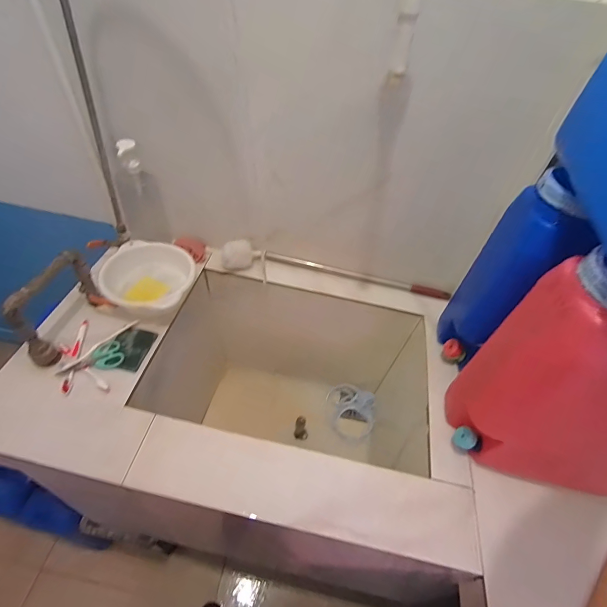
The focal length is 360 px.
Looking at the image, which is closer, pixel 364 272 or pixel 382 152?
pixel 382 152

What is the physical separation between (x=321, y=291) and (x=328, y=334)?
6.42 inches

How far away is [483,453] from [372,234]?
516 millimetres

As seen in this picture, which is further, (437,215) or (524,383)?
(437,215)

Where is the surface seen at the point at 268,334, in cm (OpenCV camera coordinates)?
(-10.8, 9.6, 108.4)

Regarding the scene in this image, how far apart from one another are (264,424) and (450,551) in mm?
666

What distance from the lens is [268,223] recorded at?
2.926 feet

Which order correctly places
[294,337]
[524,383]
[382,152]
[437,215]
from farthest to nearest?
[294,337]
[437,215]
[382,152]
[524,383]

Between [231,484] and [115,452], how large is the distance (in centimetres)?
21.5

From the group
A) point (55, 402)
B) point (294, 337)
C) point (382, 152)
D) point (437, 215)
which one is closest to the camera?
point (55, 402)

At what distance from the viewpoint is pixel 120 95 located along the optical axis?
0.78 meters

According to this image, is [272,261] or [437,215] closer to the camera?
[437,215]

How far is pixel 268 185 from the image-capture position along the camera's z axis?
0.86 m

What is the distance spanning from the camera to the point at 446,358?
0.81 meters

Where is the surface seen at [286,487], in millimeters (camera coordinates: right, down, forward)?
(-30, 324, 617)

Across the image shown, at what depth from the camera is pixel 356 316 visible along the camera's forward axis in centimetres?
102.3

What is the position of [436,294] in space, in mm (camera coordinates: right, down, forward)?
(349, -23, 944)

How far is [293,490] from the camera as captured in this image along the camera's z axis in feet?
2.02

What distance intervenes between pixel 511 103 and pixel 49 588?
184.4 centimetres

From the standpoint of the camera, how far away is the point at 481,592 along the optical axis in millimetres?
543

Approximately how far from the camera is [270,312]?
3.392 feet

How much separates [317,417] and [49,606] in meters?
1.07

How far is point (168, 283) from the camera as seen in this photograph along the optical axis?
0.89 metres
